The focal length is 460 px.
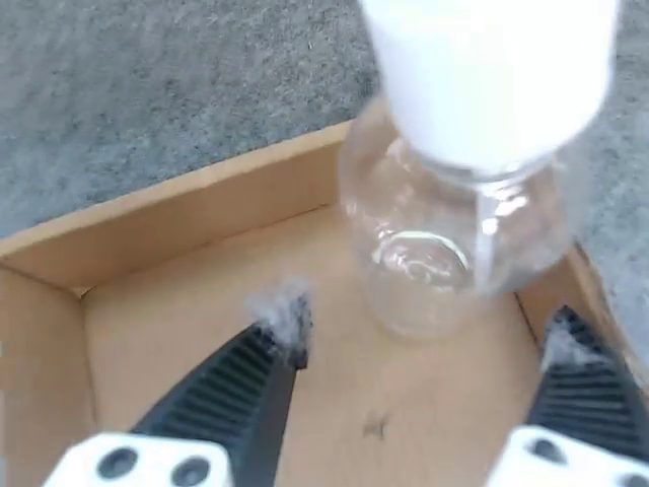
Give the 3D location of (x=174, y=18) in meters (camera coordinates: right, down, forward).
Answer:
(-0.065, -0.098, 0.200)

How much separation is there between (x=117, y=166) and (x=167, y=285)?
0.056 meters

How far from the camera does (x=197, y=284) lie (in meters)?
0.163

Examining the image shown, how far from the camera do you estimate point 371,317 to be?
15.2cm

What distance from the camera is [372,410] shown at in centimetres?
14.5

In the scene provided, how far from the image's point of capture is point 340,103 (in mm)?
176

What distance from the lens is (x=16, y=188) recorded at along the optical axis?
0.188 metres

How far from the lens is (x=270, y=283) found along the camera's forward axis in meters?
0.160

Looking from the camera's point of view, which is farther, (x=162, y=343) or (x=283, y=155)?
(x=162, y=343)

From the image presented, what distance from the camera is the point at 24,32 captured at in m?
0.211

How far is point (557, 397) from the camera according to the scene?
8.5 centimetres

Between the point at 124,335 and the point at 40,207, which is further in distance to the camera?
the point at 40,207

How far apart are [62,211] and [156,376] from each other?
0.079 m

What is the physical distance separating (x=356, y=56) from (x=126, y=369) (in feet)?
0.474

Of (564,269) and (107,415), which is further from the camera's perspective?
(107,415)

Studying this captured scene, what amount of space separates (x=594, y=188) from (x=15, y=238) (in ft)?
0.598

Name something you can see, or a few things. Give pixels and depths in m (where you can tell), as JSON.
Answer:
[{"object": "capped bottle", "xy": [446, 255]}, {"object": "cardboard box", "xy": [173, 208], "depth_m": 0.136}]

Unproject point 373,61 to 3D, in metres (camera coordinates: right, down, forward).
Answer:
(0.019, -0.071, 0.179)
